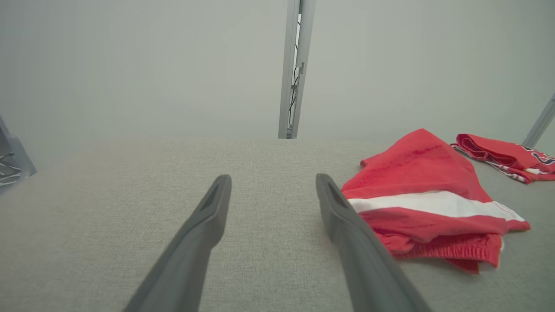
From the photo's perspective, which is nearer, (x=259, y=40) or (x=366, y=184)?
(x=366, y=184)

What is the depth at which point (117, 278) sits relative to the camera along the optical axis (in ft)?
0.612

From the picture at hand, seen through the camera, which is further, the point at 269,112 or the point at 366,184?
the point at 269,112

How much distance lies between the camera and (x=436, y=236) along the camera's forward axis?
0.206 meters

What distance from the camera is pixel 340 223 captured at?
79 millimetres

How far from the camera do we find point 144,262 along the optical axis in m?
0.201

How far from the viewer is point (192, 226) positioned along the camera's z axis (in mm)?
75

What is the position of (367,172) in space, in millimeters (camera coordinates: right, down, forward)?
(116, 8, 276)

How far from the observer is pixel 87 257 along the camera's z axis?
0.658 ft

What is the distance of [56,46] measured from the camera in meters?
0.561

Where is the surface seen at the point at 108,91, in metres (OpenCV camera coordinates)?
(-0.533, -0.238, 0.647)

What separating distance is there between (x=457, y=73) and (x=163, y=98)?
0.989 metres

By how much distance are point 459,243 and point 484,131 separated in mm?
919

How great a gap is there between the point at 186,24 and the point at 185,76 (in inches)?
5.60

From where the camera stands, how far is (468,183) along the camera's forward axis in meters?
0.254

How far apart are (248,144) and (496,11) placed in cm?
87.0

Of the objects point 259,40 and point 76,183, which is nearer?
point 76,183

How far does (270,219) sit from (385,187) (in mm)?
135

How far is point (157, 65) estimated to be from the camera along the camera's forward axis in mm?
625

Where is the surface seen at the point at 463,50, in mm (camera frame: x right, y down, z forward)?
(605, -381, 657)

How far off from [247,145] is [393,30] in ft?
1.939

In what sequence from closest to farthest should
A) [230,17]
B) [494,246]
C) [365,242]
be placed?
[365,242] → [494,246] → [230,17]

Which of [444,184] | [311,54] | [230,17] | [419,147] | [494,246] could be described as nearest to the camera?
[494,246]
